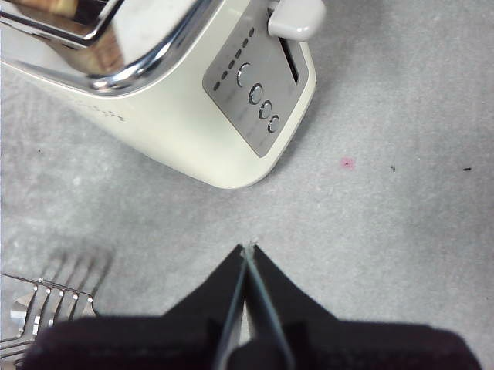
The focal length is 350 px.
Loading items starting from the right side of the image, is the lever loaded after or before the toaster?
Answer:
before
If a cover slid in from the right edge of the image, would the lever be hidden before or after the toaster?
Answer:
before
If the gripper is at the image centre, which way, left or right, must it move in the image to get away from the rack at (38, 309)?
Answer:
right
